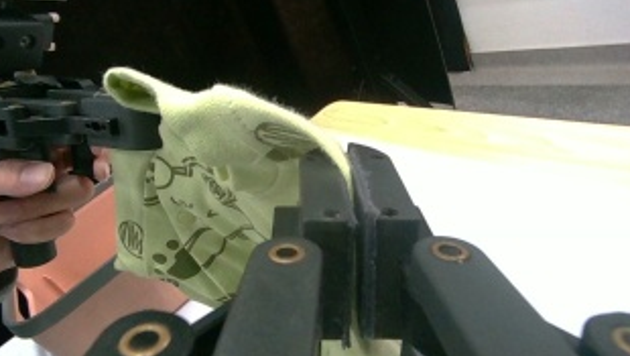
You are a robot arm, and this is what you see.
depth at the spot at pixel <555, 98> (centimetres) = 153.0
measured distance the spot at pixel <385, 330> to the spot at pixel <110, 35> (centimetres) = 125.5
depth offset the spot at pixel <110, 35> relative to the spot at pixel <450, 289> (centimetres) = 106.9
